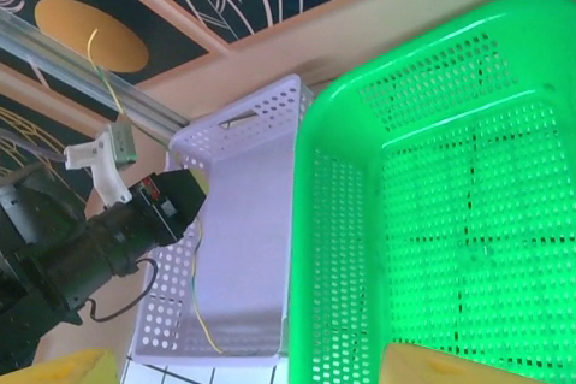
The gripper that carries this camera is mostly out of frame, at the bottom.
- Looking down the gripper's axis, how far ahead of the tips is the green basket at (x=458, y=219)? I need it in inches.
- about 12.6 inches
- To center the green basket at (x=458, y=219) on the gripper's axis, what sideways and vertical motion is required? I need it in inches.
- right: 8.1 inches; down: 5.8 inches
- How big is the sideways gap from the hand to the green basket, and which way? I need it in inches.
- right: 8.1 inches
